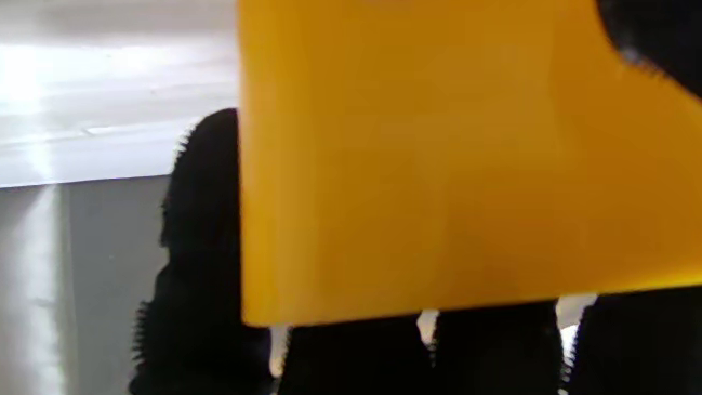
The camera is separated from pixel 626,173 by 3.0 in.
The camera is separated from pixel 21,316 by 16.0 in.
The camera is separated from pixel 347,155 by 3.4 in.
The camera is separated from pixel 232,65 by 6.7 in.
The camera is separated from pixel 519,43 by 3.1 in.
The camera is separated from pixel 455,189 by 3.3 in.
